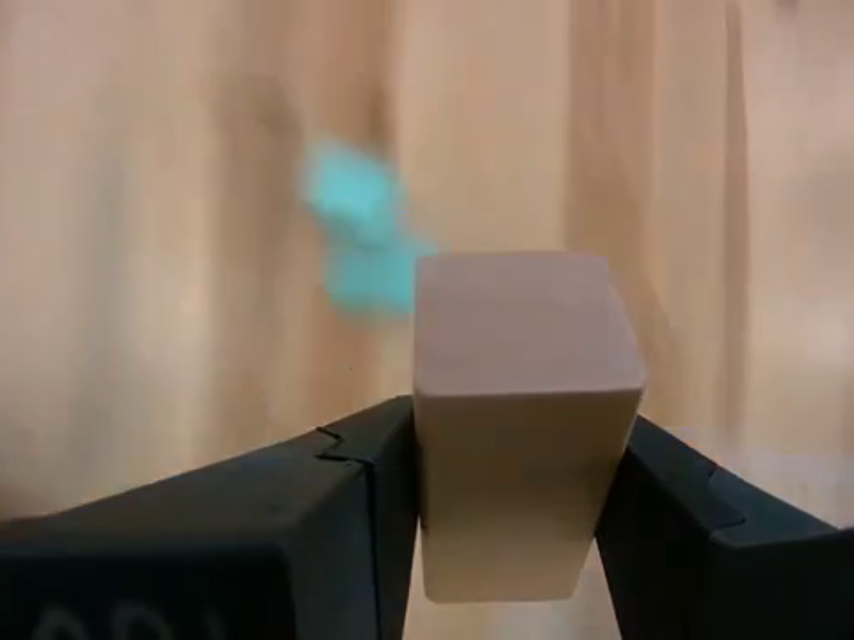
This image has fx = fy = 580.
(1) Tell me how the hand must move, in its own frame, to be at the bare wood block located at (525, 400). In inches, please.
Solution: Right 0.0 inches; up 0.8 inches; back 1.1 inches.
